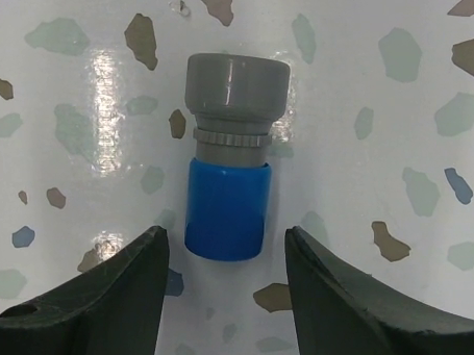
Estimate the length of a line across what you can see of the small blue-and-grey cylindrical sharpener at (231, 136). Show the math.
Actual span ≈ 6.3 cm
Opposite edges: (219, 259), (240, 56)
Apparent span = √((240 - 219)² + (259 - 56)²) = 204 px
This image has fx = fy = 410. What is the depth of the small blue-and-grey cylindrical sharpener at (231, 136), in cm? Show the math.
Depth = focal length · actual span / apparent span = 410 · 6.3 / 204 = 12.7 cm
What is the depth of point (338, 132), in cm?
15.2
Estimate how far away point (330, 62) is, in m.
0.147
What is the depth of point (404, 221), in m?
0.158
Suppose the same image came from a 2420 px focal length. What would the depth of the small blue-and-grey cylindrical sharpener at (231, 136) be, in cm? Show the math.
Depth = focal length · actual span / apparent span = 2420 · 6.3 / 204 = 74.7 cm
